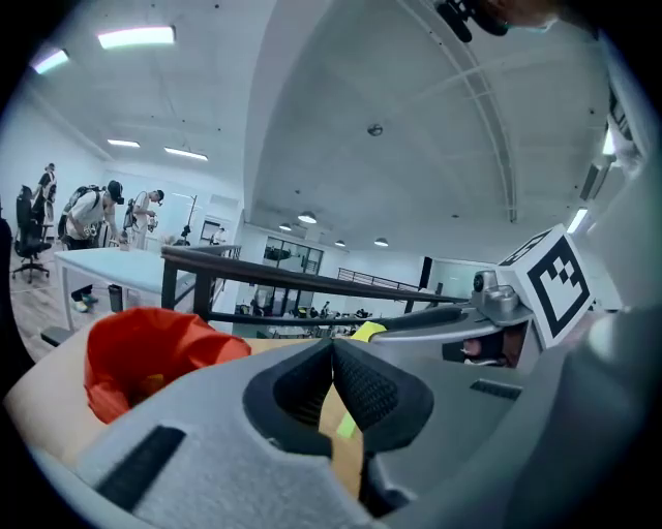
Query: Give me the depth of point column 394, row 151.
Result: 2.46 meters.
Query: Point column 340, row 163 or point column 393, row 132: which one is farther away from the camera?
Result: Point column 340, row 163.
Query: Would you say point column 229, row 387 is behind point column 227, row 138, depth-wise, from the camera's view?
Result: No.
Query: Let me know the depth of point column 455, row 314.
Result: 0.14 meters.
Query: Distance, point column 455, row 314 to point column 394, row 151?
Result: 3.35 meters.
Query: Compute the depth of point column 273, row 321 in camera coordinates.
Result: 0.68 meters.
